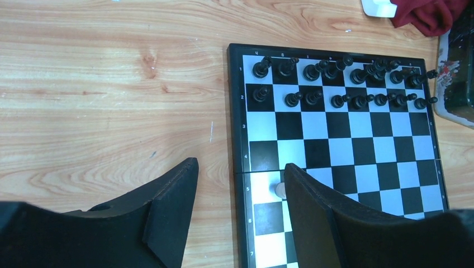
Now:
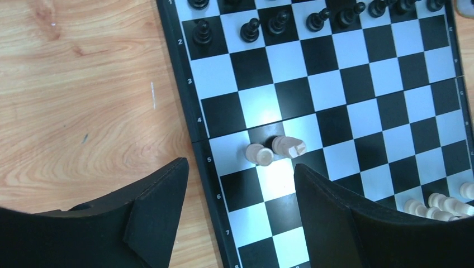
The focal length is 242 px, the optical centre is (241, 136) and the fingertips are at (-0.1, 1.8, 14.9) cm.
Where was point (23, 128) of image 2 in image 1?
[110, 137]
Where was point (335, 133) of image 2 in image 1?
[344, 185]
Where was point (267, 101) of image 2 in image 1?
[297, 152]
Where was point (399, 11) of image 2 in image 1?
[396, 104]
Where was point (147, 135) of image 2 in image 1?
[200, 161]
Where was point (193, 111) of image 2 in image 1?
[242, 149]
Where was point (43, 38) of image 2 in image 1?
[143, 76]
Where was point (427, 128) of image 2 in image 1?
[414, 194]
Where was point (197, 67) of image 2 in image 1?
[251, 117]
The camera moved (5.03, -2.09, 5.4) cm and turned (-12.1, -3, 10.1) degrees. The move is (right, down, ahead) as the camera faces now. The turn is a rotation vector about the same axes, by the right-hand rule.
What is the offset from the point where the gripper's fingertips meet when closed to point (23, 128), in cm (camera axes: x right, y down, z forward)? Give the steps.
In image 1: (110, 137)
Lens distortion: small
Corrected for the turn = (110, 137) rotated by (12.1, 3, -10.1) degrees = (122, 108)
Shift in x = 122 - 23 = 99 px
Pixels from centre = 122 - 241 = -119 px
Depth = (focal length · move right - pixels from centre · move ahead) / shift = (242 · 5.03 - (-119) · 5.4) / 99 = (1217.26 - (-642.6)) / 99 = 1859.86 / 99 = 18.8 cm
Right of the camera ≈ -17.2 cm
Down from the camera ≈ -0.7 cm
Offset = (right, down, depth) - fingertips = (-17.2, -0.7, 18.8) - (-0.1, 1.8, 14.9) = (-17.1, -2.5, 3.9) cm
Between the fingers? no
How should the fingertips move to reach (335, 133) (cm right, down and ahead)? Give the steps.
In image 1: (344, 185)
Lens distortion: small
Corrected for the turn = (344, 185) rotated by (12.1, 3, -10.1) degrees = (361, 114)
Shift in x = 361 - 335 = 26 px
Pixels from centre = 361 - 241 = 120 px
Depth = (focal length · move right - pixels from centre · move ahead) / shift = (242 · 5.03 - 120 · 5.4) / 26 = (1217.26 - 648) / 26 = 569.26 / 26 = 21.9 cm
Right of the camera = (x - centre x) · depth / focal length = (335 - 241) · 21.9 / 242 = 8.5 cm
Down from the camera = (y - centre y) · depth / focal length = (133 - 136) · 21.9 / 242 = -0.3 cm
Offset = (right, down, depth) - fingertips = (8.5, -0.3, 21.9) - (-0.1, 1.8, 14.9) = (8.6, -2.1, 7.0) cm
Between the fingers? no
